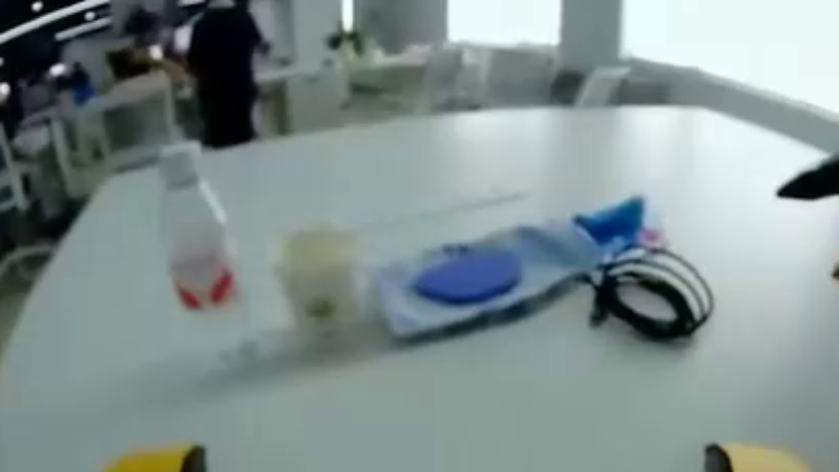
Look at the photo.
To sit at the horizontal centre of the frame, the bottle should move right.
Measured along the camera's axes, the move that sends the bottle at 194,215 to where the cup at 318,260 is comes to 0.067 m right, 0.030 m down and 0.077 m forward.
